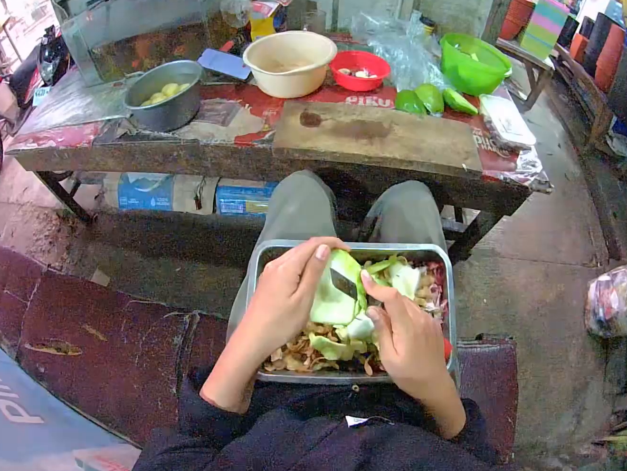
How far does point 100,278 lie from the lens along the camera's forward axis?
3.672 feet

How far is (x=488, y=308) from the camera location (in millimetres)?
1043

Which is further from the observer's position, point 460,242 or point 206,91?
point 460,242

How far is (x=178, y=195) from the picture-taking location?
1032mm

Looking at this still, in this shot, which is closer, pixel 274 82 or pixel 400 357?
pixel 400 357

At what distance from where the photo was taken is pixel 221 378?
11.54 inches

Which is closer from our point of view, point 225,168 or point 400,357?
point 400,357

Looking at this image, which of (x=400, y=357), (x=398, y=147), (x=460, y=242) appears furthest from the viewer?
(x=460, y=242)

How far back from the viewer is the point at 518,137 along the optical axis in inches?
21.24

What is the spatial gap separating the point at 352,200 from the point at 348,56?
404 mm

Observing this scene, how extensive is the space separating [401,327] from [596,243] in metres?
1.874

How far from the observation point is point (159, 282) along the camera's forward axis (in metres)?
1.093

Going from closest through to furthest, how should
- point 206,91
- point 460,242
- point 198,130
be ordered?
point 198,130, point 206,91, point 460,242

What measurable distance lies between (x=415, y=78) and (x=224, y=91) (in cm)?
50.2

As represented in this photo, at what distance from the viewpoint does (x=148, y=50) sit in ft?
2.416

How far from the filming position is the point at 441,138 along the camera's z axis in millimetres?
536

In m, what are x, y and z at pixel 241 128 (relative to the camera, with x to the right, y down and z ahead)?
(-0.158, -0.231, 0.592)

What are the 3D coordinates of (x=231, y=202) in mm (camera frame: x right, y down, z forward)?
(-302, -120, 1039)

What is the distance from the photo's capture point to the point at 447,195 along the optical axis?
0.708m

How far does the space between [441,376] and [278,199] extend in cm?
38.5

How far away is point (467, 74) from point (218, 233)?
0.994 meters

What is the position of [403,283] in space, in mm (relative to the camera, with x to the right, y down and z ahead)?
(136, 73, 427)

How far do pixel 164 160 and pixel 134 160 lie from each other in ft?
0.352
